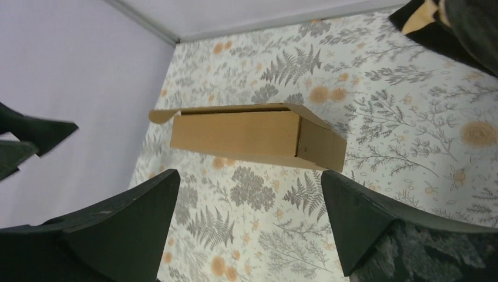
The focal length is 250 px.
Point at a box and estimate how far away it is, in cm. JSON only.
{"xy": [266, 133], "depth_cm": 34.2}
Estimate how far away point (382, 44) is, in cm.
47.4
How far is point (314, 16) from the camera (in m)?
0.582
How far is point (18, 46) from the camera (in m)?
0.635
